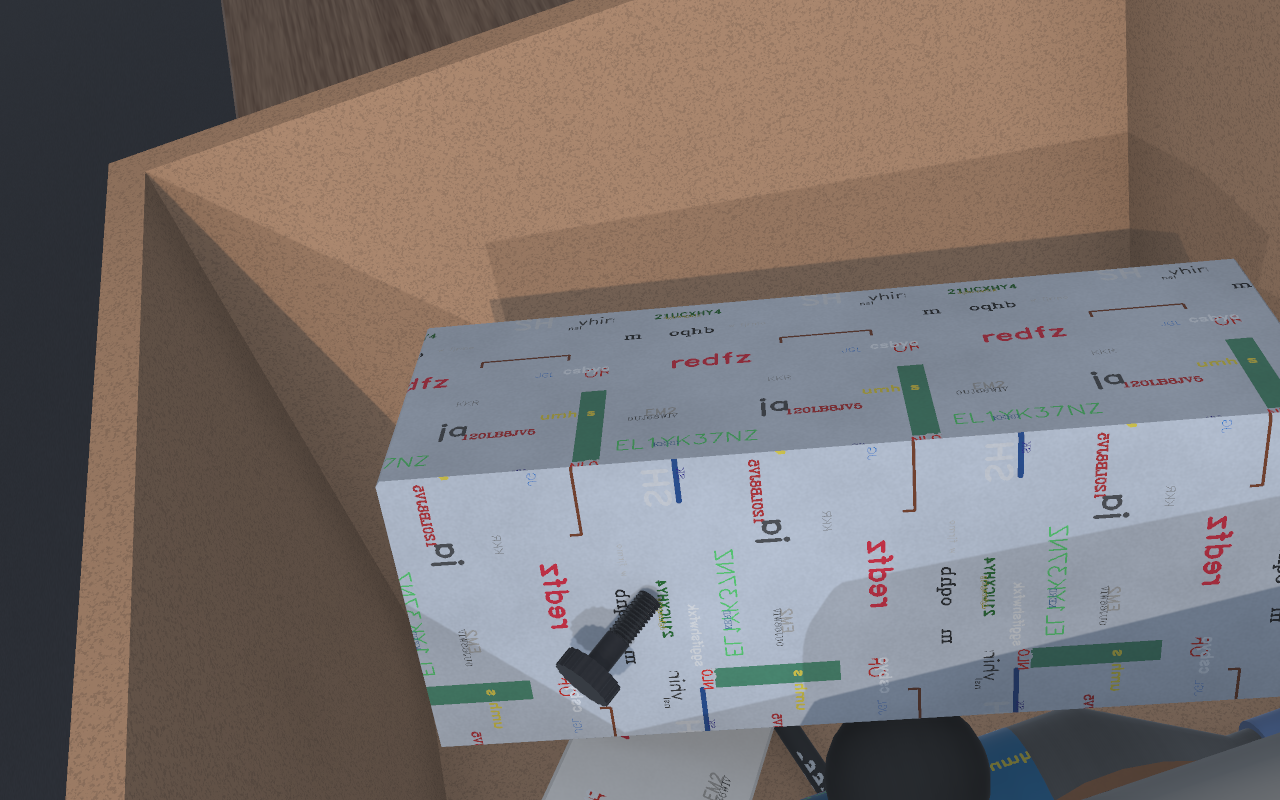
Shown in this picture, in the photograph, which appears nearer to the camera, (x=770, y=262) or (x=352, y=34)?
(x=770, y=262)

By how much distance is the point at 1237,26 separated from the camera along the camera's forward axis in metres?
0.371

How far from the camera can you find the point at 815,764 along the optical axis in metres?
0.458

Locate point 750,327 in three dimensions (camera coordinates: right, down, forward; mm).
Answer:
(27, -18, 356)

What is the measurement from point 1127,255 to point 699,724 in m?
0.247

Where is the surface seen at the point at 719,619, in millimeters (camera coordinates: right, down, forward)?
(18, 50, 332)

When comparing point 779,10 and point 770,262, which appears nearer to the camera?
point 779,10

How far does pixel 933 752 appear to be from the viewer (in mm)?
341

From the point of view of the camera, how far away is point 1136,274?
0.357m

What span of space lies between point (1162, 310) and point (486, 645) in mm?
175

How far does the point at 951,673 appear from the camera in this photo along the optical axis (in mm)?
338

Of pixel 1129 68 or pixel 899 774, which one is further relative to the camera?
pixel 1129 68

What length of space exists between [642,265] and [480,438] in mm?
141

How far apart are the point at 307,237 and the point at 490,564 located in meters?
0.139

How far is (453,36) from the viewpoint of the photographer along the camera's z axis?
2.837 ft

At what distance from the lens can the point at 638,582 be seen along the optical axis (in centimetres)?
32.8

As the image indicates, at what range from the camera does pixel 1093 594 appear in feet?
1.066
